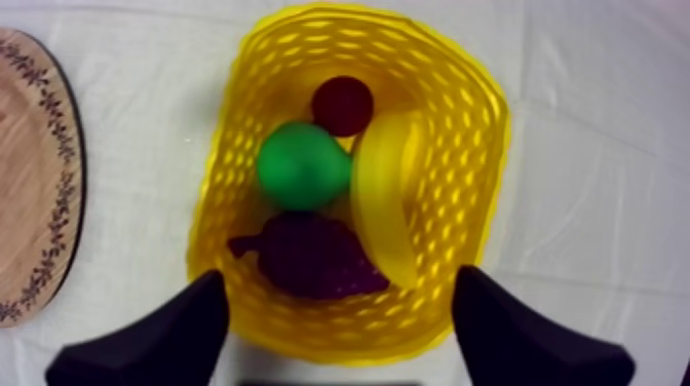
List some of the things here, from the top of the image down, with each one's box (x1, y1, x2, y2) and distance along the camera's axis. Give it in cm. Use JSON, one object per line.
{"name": "yellow plastic basket", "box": [188, 3, 509, 365], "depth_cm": 26.7}
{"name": "round wooden board", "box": [0, 29, 85, 327], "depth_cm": 27.1}
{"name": "dark red ball", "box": [311, 76, 374, 137], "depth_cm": 27.8}
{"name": "green toy pear", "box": [256, 122, 352, 211], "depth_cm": 26.2}
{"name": "purple toy grapes", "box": [228, 213, 389, 300], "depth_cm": 28.1}

